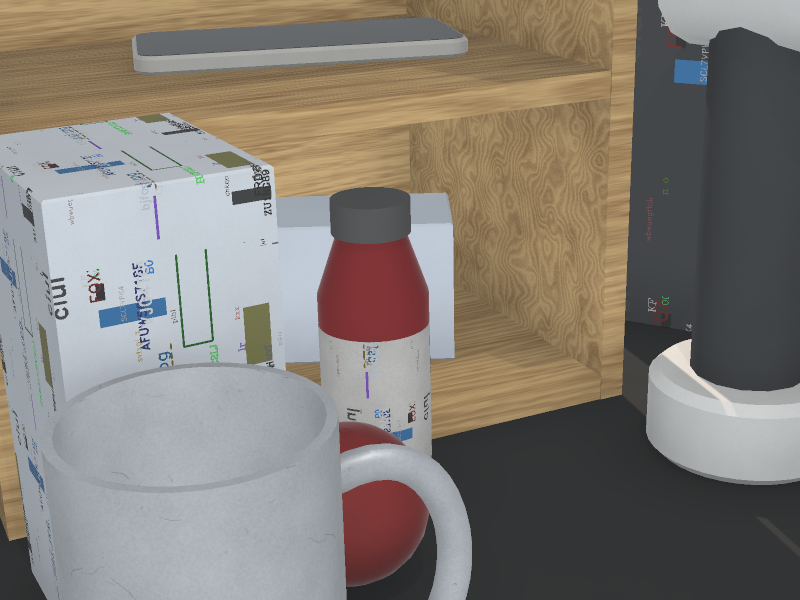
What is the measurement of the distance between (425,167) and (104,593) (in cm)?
44.0

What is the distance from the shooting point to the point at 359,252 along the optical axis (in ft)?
1.540

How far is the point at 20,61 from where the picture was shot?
0.593 meters

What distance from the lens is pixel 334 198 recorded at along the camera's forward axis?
1.563 feet

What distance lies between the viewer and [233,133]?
0.476 m

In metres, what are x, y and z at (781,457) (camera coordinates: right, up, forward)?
(0.149, -0.062, 0.505)

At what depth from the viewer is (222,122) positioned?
0.472 meters

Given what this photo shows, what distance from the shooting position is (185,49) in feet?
1.850

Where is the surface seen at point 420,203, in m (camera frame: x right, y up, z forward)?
(0.010, 0.046, 0.617)

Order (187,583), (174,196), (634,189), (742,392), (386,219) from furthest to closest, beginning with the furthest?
(634,189) → (742,392) → (386,219) → (174,196) → (187,583)

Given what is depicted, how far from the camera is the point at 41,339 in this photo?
371mm

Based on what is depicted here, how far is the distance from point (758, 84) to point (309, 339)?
0.783 feet

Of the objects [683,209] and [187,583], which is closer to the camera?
[187,583]

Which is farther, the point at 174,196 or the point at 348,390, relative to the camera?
the point at 348,390

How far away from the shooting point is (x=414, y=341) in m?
0.480

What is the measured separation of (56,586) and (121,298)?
0.405 feet

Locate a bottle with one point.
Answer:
(376,317)

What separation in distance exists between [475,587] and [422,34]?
261 mm
